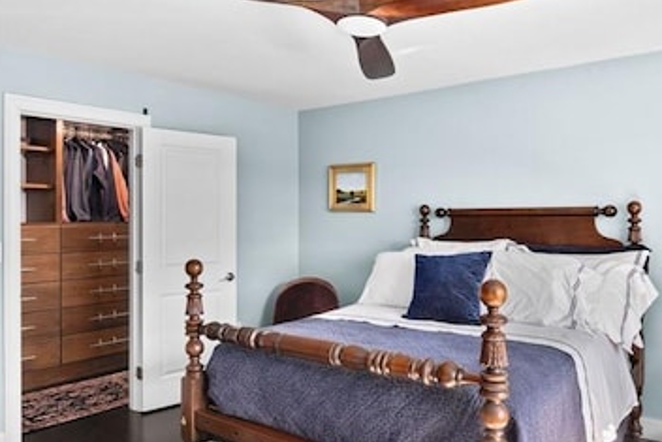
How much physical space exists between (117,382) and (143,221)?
65.4 inches

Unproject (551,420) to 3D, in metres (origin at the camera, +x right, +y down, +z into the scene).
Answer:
(0.84, 0.75, 2.14)

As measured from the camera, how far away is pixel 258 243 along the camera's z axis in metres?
5.21

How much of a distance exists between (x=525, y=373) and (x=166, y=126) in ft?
10.9

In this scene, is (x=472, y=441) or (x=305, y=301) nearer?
(x=472, y=441)

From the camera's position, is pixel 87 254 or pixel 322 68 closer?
pixel 322 68

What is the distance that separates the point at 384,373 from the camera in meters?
2.09

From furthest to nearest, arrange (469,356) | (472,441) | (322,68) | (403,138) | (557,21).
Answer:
(403,138)
(322,68)
(557,21)
(469,356)
(472,441)

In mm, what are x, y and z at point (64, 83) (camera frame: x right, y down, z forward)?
(-1741, -905, 3902)

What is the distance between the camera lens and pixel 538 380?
2.24 meters

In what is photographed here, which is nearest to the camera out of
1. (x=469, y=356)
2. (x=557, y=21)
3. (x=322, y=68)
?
(x=469, y=356)

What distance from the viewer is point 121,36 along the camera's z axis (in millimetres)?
3405

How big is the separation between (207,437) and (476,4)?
2.31 m

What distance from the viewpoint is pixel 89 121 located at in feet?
13.4

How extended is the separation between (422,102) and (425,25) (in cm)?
159

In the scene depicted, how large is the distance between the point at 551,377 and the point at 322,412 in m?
0.95

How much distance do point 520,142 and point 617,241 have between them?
975mm

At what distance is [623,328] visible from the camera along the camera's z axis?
3.07m

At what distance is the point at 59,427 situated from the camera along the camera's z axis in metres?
4.00

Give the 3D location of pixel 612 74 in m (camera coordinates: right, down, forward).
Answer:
(1.85, -0.96, 3.68)

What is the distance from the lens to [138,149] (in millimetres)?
4284

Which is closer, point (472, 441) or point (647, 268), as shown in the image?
point (472, 441)

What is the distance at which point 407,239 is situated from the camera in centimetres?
478
